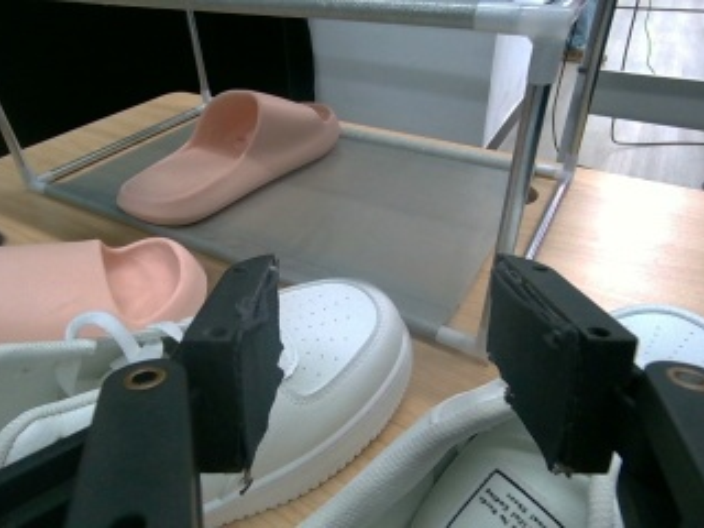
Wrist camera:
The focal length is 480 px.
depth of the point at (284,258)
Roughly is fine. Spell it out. Thirty-eight centimetres.
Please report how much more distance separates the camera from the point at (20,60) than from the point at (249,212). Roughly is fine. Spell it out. Sixty-one centimetres.
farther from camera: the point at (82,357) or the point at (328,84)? The point at (328,84).
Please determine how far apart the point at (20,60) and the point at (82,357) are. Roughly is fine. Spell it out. One hundred seventeen centimetres.
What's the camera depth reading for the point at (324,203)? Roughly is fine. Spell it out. Forty-four centimetres.
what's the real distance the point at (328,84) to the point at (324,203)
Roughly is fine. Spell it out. One hundred seventy centimetres.
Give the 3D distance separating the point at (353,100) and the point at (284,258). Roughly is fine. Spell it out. One hundred seventy-three centimetres.
